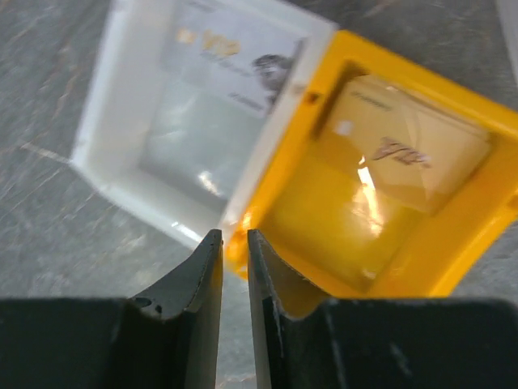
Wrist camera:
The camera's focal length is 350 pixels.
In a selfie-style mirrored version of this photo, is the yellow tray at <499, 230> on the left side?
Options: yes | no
yes
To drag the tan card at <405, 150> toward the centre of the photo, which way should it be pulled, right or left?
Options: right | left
left
